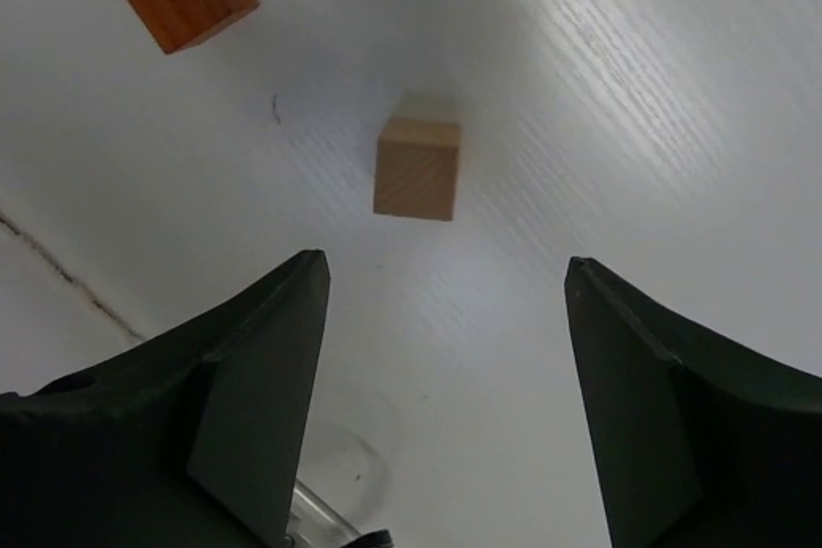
How much lateral travel brings the tool tip in line with the brown wooden block at [418, 152]? I need it in millimetres. Reply in plain English. Answer: About 9 mm left, I think.
How far must you still advance to be level with the brown wooden block at [418, 152]? I need it in millimetres. Reply in plain English. Answer: It's 73 mm.
